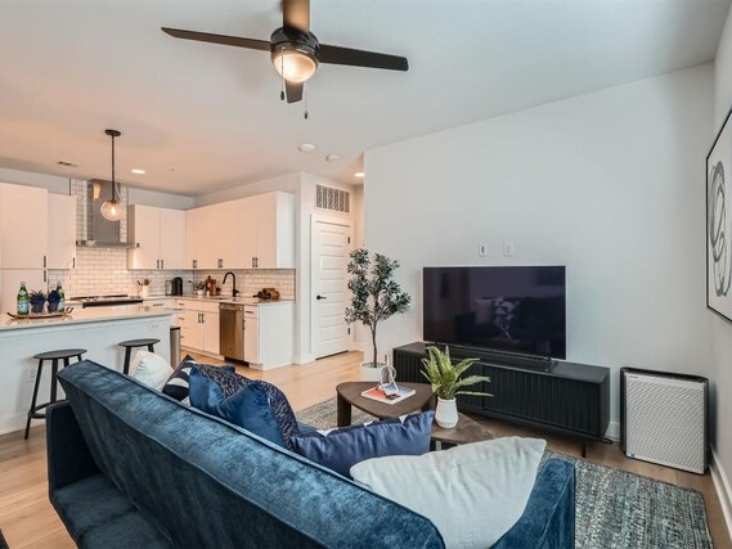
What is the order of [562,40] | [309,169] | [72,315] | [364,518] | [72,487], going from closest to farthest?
1. [364,518]
2. [72,487]
3. [562,40]
4. [72,315]
5. [309,169]

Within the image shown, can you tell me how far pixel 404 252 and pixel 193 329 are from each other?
3.78 metres

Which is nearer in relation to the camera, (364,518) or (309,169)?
(364,518)

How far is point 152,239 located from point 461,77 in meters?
5.52

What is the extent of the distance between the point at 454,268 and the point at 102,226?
550 centimetres

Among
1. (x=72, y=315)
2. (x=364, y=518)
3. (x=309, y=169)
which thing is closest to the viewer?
(x=364, y=518)

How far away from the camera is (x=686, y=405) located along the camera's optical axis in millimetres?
2472

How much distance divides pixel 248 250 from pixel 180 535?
4.90 m

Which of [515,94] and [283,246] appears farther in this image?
[283,246]

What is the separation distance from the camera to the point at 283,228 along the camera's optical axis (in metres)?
5.37

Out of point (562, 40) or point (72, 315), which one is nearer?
point (562, 40)

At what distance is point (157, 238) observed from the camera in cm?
636

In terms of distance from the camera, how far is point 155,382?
1.68 meters

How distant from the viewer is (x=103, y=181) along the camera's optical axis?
5.93m

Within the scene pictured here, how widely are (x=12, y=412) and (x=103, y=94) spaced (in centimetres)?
270

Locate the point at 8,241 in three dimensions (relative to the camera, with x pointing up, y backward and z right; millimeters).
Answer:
(417, -4778, -4438)

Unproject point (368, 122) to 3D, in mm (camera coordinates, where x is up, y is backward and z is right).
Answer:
(1460, -3679, 26)

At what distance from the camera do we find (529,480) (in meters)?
0.87

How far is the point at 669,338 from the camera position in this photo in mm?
2750

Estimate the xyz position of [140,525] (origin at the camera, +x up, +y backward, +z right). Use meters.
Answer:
(-0.83, -1.28, -0.75)

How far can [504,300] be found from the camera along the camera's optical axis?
10.5ft

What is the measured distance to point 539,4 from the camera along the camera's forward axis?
2.07m

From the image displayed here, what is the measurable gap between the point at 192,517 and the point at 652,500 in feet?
8.09
